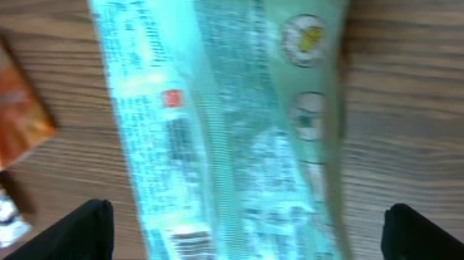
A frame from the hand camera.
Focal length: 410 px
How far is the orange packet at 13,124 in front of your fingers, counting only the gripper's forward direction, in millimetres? 135
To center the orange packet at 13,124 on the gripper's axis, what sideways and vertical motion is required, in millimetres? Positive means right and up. [-143, -58]
